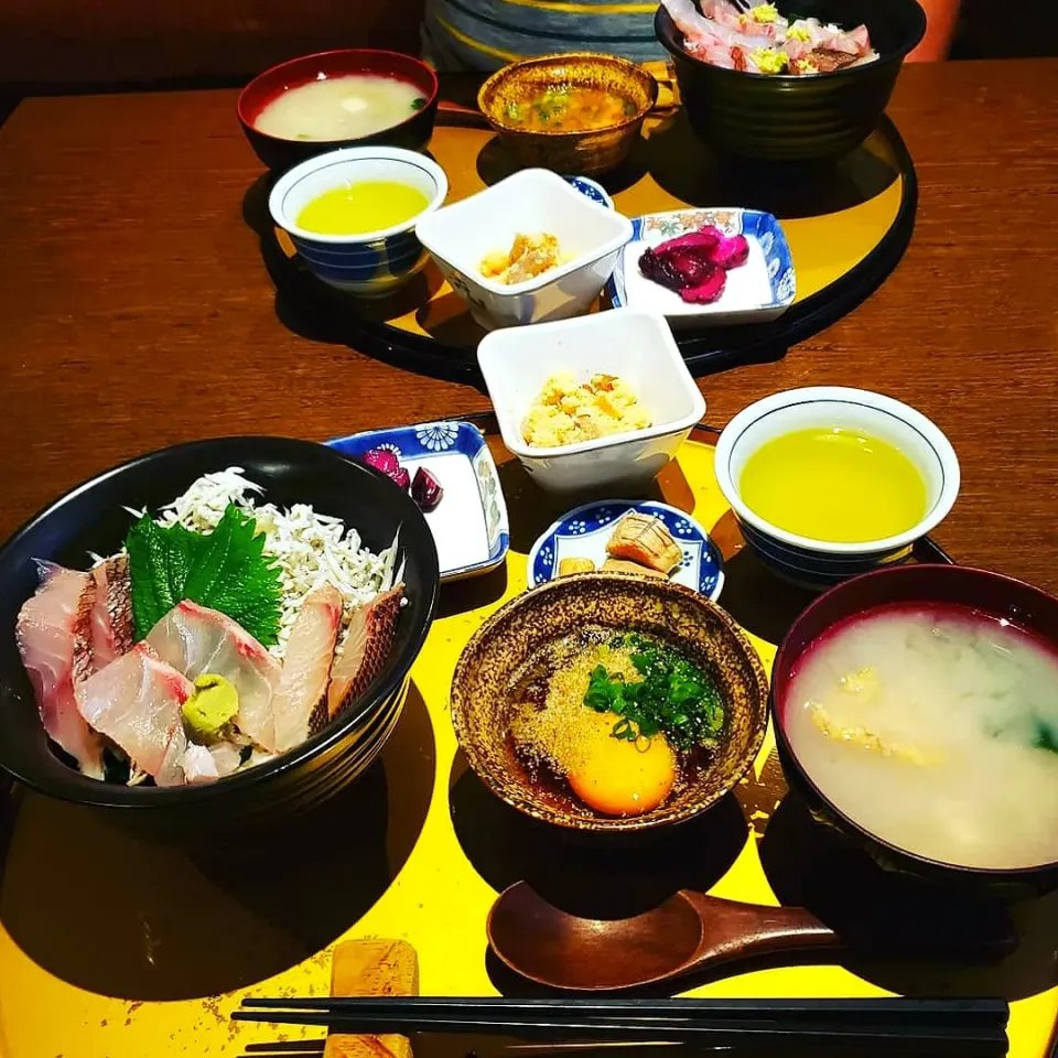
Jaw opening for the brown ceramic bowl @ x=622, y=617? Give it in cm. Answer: The brown ceramic bowl @ x=622, y=617: about 10.9cm.
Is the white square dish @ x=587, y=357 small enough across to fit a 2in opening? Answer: Nope
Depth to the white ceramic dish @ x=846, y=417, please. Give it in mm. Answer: Looks like 574mm.
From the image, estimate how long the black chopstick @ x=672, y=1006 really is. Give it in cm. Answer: I make the black chopstick @ x=672, y=1006 about 22.6cm.
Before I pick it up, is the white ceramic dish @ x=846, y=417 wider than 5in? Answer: Nope
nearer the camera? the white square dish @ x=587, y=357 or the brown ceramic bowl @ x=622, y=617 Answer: The nearer one is the brown ceramic bowl.
